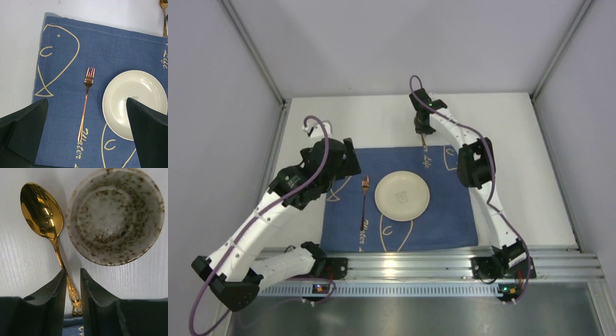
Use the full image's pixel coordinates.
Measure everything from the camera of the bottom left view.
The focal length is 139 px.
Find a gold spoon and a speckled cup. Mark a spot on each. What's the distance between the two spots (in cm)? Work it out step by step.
Gold spoon: at (42, 210), depth ~ 12.0 cm
Speckled cup: at (115, 215), depth ~ 13.1 cm
Difference in the image plane ~ 6.7 cm
Depth difference = 13.1 - 12.0 = 1.1 cm
Straight-line distance = sqrt(difference in the image plane**2 + depth difference**2) = sqrt(6.7**2 + 1.1**2) = 6.8 cm
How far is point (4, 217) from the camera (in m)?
0.137
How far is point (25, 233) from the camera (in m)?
0.141
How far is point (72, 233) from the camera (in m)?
0.105
